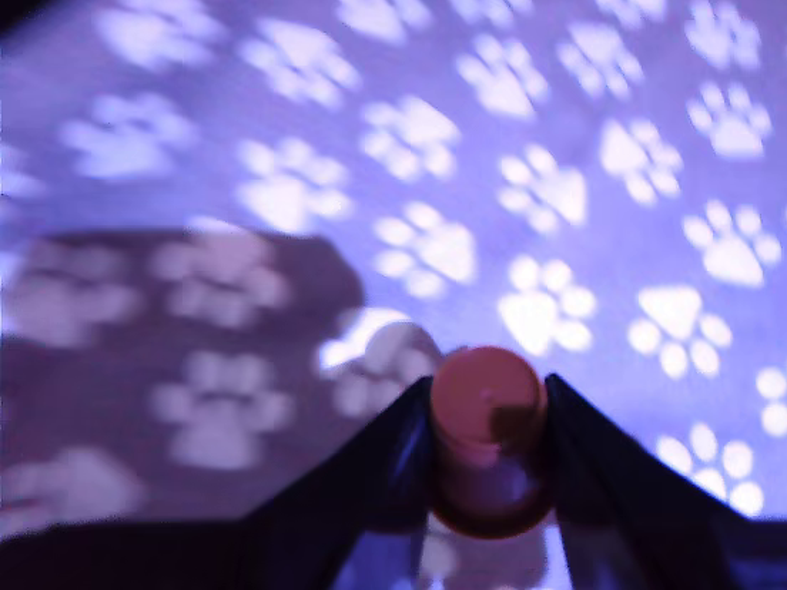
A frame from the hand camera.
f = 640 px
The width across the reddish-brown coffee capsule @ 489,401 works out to 0.7 in.
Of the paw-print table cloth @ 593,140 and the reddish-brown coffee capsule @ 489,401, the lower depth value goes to the reddish-brown coffee capsule.
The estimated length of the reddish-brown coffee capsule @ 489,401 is 1.3 in.
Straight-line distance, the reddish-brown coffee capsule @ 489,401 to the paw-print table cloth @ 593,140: 5.8 in.
